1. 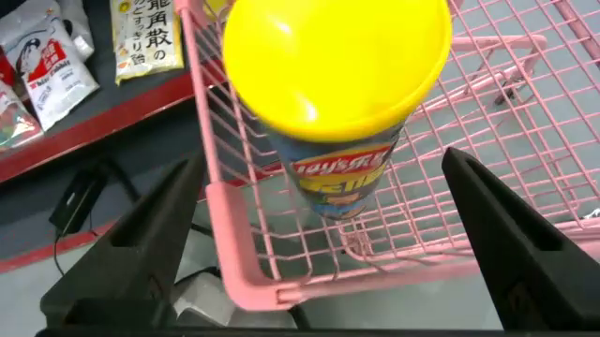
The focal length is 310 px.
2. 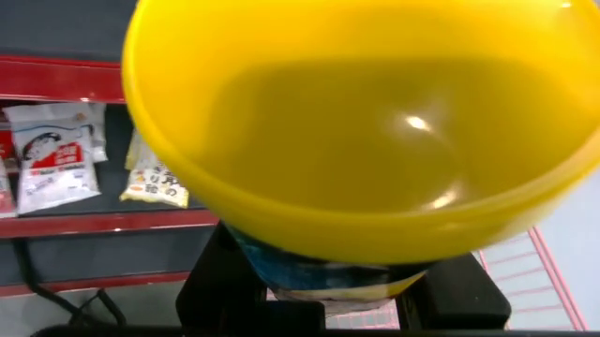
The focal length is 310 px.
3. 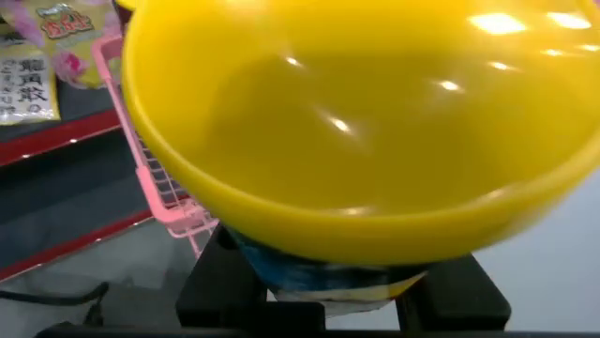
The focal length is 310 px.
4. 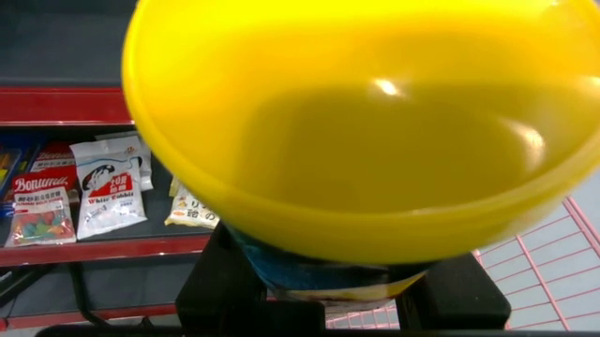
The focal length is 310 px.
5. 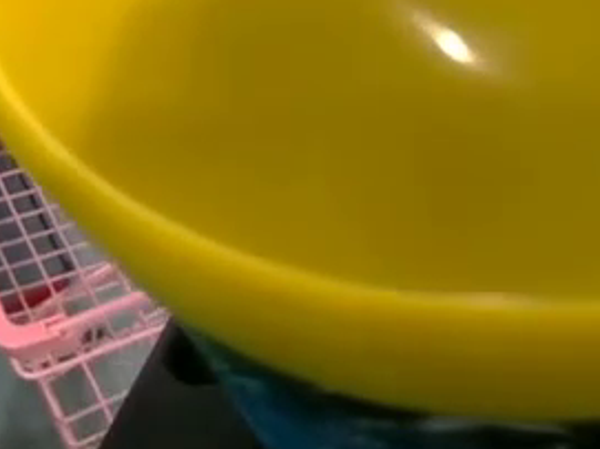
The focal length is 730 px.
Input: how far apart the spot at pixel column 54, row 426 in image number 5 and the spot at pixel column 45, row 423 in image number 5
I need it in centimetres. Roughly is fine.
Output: 2cm.
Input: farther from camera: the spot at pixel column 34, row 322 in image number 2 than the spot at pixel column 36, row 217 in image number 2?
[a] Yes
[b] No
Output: [a]
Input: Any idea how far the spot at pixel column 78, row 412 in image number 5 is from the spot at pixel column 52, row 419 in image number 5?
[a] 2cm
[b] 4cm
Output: [b]
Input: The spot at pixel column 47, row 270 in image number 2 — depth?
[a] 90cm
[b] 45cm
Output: [a]
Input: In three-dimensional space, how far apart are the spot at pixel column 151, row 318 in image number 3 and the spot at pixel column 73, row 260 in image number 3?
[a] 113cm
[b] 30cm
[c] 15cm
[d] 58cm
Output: [b]
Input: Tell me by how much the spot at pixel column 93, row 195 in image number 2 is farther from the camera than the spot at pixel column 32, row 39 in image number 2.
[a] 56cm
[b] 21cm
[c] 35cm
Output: [c]
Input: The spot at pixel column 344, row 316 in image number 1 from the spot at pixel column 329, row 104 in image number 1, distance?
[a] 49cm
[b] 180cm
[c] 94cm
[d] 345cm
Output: [c]
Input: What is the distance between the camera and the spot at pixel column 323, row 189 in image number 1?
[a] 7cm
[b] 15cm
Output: [b]
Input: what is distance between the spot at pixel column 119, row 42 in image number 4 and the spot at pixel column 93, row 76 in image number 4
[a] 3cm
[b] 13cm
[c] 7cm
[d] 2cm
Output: [c]
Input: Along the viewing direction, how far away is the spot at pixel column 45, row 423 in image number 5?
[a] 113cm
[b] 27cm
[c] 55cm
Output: [a]
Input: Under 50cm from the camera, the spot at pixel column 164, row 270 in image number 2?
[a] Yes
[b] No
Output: [b]
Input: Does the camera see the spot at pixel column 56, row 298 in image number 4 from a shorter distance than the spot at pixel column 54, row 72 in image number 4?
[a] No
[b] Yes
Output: [a]
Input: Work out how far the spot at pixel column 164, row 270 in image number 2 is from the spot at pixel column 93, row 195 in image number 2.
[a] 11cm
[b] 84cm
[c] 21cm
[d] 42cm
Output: [d]
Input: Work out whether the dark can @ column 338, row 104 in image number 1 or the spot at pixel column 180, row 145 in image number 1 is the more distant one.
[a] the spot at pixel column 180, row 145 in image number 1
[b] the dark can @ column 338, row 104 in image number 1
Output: [a]
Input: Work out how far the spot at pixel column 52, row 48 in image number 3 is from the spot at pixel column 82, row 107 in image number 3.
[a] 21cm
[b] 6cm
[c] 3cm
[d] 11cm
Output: [d]
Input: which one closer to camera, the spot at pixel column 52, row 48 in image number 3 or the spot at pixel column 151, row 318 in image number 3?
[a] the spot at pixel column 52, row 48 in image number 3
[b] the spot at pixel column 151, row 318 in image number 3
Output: [a]
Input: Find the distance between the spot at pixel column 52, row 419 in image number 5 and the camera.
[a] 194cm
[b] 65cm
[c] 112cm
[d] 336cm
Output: [c]
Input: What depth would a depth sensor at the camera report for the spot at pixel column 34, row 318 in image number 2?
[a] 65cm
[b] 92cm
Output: [b]
